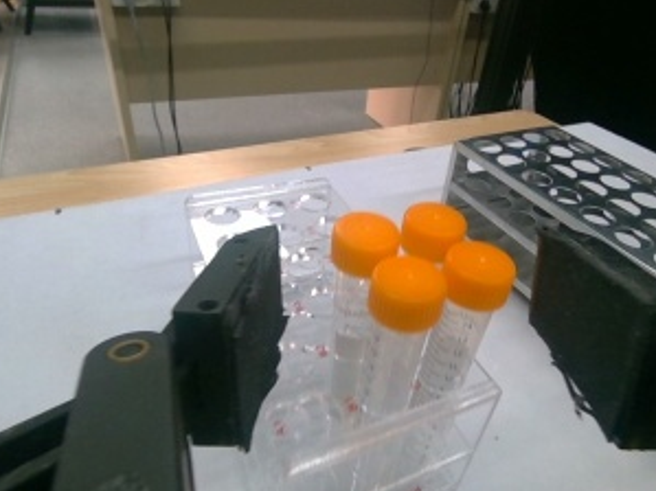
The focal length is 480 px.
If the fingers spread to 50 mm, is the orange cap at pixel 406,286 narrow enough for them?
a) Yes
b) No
a
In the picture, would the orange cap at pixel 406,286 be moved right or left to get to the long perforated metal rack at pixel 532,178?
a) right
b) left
a
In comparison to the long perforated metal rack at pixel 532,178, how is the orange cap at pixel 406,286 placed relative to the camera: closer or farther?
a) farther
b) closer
b
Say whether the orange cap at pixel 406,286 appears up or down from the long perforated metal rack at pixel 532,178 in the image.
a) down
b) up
a
